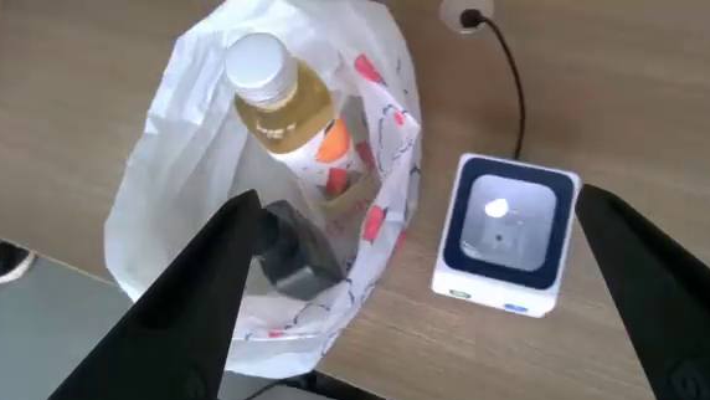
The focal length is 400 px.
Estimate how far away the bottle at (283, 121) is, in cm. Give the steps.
Actual size ≈ 6.2 cm
Opposite edges: (259, 142), (326, 86)
Apparent size = √((326 - 259)² + (142 - 86)²) = 87 px
Depth = focal length × actual size / apparent size = 400 × 6.2 / 87 = 28.5 cm
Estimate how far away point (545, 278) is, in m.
0.303
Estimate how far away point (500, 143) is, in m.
0.406
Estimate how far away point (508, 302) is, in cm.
31.3
